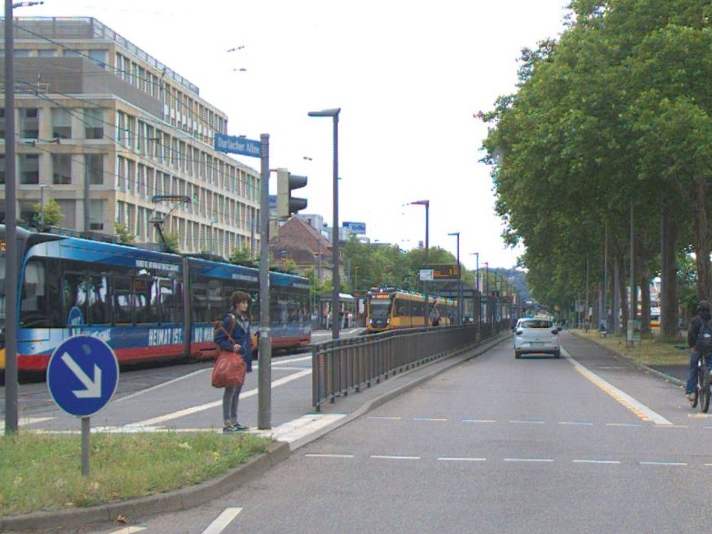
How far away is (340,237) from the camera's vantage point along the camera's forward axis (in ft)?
73.3

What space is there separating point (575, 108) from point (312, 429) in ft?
100

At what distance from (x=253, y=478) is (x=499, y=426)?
6.54 metres

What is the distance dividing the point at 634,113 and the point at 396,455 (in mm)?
30644

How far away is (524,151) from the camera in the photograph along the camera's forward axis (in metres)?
46.0

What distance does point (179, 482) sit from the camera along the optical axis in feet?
33.6

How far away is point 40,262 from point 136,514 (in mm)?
21606

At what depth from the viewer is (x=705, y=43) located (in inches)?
1686

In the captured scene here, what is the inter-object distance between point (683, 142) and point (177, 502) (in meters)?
33.3

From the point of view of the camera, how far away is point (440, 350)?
41.1 m

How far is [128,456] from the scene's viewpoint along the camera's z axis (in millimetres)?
11780

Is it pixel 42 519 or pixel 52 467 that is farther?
pixel 52 467

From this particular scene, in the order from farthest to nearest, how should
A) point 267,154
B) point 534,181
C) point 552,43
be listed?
point 552,43 → point 534,181 → point 267,154

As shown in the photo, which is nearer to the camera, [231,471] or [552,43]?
[231,471]

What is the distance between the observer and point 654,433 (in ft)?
55.1

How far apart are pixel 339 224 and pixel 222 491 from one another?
11.9m

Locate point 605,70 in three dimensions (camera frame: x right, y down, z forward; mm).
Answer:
(8544, -6451, 44441)

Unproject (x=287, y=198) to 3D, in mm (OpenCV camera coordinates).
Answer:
(-836, -807, 16447)

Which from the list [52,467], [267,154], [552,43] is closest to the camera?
[52,467]

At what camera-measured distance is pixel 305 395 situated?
22952mm

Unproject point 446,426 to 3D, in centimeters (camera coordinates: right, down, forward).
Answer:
(122, 205, 1767)

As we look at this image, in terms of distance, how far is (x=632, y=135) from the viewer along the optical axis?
1805 inches
